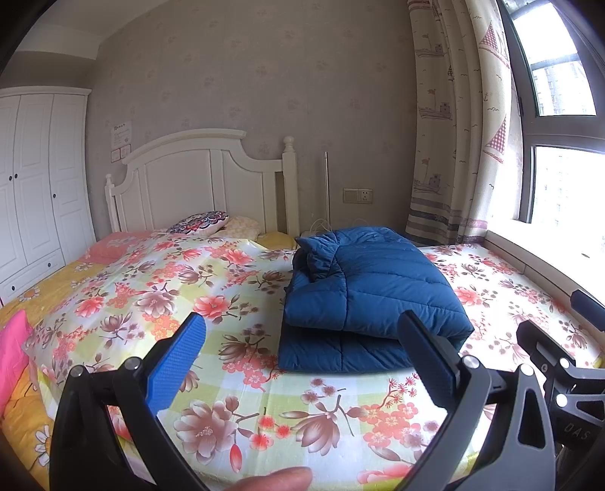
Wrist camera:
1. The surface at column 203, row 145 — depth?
Approx. 122.2 cm
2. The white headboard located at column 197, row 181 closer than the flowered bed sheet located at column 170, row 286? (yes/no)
No
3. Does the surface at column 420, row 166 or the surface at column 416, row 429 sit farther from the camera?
The surface at column 420, row 166
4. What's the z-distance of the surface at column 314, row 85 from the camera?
Approx. 110.2 cm
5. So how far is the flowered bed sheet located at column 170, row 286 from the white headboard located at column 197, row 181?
Approx. 108.4 cm
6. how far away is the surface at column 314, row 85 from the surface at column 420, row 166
Approx. 74.7 cm
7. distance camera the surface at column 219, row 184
Approx. 129.8 cm
